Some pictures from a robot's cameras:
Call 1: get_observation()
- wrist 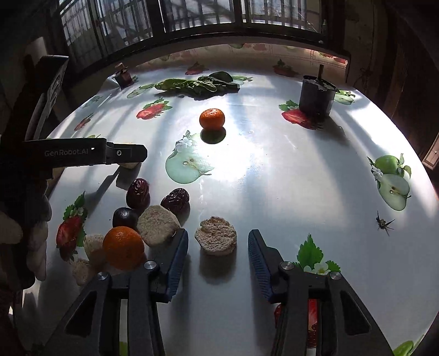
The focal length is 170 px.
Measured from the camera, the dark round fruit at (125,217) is 12.8 cm away.
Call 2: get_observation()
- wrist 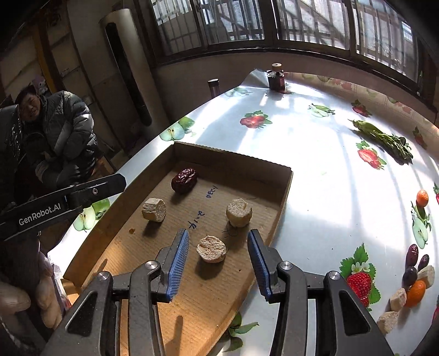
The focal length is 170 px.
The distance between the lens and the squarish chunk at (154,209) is 19.5 cm.
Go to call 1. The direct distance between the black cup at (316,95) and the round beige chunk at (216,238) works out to 24.1 cm.
